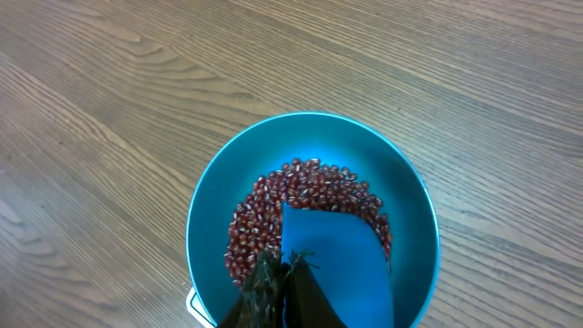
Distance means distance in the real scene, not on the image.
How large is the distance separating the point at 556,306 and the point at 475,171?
0.120 meters

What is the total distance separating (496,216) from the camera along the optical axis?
255 mm

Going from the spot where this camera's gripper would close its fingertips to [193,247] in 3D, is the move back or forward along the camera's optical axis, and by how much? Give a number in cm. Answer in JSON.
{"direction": "forward", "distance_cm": 11.6}

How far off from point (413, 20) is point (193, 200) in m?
0.278

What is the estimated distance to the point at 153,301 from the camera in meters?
0.315

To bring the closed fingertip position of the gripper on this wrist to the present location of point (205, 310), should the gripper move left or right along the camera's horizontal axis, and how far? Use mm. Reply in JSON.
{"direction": "left", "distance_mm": 56}

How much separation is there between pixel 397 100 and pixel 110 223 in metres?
0.347

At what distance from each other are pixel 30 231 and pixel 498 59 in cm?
56.5

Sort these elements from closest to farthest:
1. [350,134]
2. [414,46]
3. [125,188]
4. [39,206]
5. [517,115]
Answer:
[350,134] → [517,115] → [414,46] → [125,188] → [39,206]

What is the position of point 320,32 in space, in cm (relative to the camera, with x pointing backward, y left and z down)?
(-32.5, -3.5, -14.3)

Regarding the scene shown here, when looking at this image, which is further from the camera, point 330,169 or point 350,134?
point 330,169

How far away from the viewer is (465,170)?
0.267m

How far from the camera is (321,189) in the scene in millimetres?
243

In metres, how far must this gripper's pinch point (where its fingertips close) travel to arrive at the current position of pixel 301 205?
0.146

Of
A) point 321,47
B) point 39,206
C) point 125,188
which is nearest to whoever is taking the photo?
point 321,47

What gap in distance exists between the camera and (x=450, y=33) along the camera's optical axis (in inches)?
11.46

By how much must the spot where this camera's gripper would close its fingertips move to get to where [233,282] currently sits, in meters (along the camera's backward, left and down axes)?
(-0.132, 0.042, 0.058)

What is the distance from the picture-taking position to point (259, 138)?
0.727 feet

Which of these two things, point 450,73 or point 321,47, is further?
point 321,47

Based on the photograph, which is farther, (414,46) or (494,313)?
(414,46)

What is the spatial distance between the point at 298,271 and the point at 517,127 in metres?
0.281

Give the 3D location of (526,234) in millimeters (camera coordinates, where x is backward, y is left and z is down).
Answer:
(-247, -201, 61)

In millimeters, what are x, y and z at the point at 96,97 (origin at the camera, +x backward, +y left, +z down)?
(-382, 251, -84)

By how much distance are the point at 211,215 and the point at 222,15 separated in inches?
10.07

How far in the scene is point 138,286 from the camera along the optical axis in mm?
322

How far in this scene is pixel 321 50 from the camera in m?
0.320

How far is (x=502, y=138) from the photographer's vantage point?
0.264 meters
